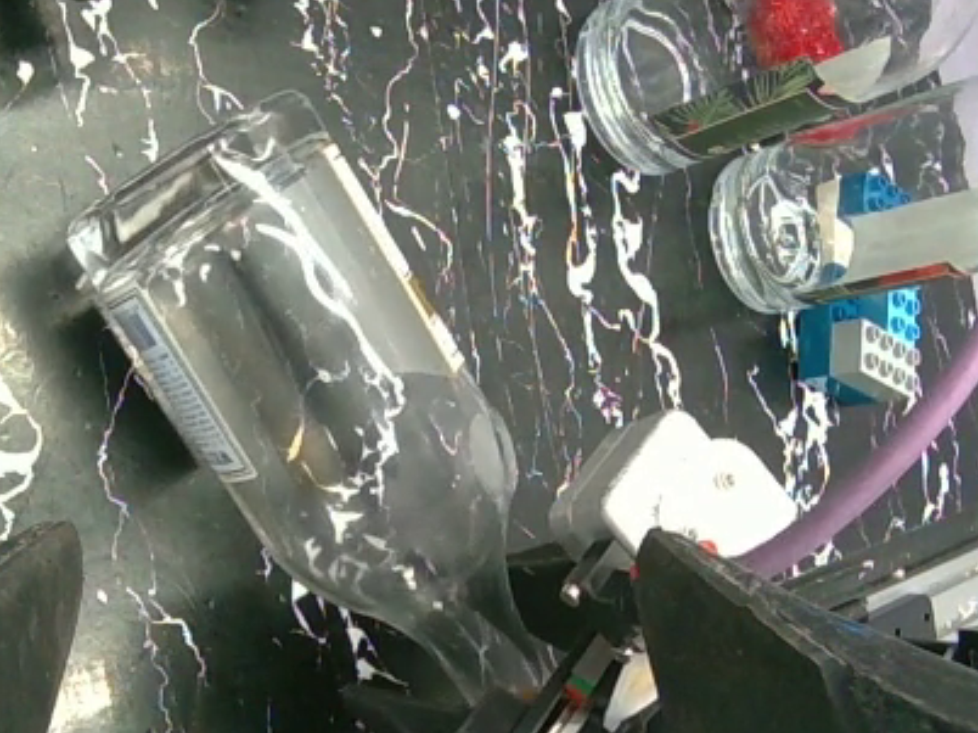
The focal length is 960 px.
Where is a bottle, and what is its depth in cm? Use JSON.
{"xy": [935, 183], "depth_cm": 43.8}
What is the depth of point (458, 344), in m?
0.416
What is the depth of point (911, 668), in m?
0.090
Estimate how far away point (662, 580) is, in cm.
13.9
